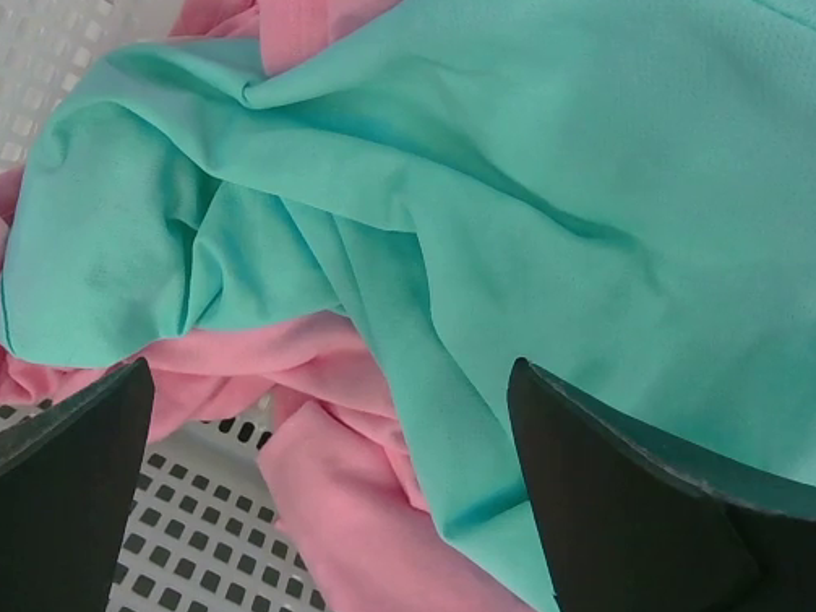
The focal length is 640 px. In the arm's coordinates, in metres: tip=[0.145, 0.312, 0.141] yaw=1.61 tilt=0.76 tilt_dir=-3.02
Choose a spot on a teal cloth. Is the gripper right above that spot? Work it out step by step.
Teal cloth: pixel (578, 163)
Where the gripper would land: (346, 326)
Offset right in the picture ≈ 0.072 m
Offset up in the picture ≈ 0.054 m
Picture right, in the arm's axes = (cos(yaw), sin(yaw)) = (cos(1.61), sin(1.61)) = (-0.039, 0.999)
Picture up, in the arm's axes = (-sin(yaw), cos(yaw)) = (-0.999, -0.039)
Move = offset right × picture right + offset up × picture up = 0.072 × (-0.039, 0.999) + 0.054 × (-0.999, -0.039) = (-0.057, 0.070) m
Target = tip + move = (0.145, 0.312) + (-0.057, 0.070) = (0.088, 0.382) m
Distance to move = √((-0.057)² + 0.070²) = 0.090 m
Lined up (within 0.02 m)? 0.090 ≥ 0.02, so no
